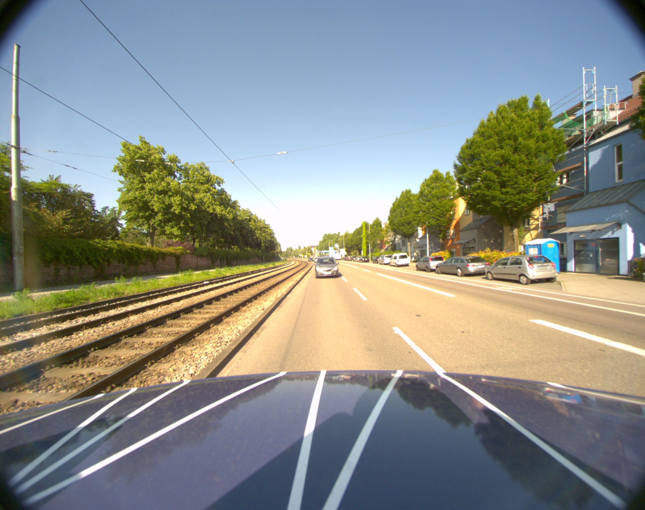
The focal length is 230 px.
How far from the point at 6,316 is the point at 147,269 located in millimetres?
15193

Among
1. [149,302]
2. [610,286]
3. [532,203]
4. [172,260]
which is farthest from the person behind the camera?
[172,260]

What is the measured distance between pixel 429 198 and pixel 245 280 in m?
23.5

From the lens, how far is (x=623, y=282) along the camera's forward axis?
35.6ft

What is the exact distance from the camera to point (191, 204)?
88.0 ft

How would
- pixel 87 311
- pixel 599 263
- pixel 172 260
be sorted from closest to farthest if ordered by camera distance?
1. pixel 87 311
2. pixel 599 263
3. pixel 172 260

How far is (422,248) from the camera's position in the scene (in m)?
35.9

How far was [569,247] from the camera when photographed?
47.1 feet

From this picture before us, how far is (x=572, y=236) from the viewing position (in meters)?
14.2

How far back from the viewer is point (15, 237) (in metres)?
10.4

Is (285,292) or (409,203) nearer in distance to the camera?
(285,292)

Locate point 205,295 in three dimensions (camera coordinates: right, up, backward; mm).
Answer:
(-5707, -1852, -10968)

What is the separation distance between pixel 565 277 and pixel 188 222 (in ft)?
113

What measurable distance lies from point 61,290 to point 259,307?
11916 millimetres

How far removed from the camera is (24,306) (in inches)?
275

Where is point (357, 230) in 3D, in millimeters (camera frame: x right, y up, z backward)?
(10572, 8160, -69846)

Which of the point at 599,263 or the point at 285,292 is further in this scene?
the point at 599,263

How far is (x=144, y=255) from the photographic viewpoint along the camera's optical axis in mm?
18800

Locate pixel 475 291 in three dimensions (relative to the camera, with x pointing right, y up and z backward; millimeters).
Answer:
(6637, -1474, -9931)

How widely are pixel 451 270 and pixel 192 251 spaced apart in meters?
27.4

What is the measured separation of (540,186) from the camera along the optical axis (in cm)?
1559

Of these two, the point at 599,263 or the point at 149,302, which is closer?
the point at 149,302

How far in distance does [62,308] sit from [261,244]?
70.1m
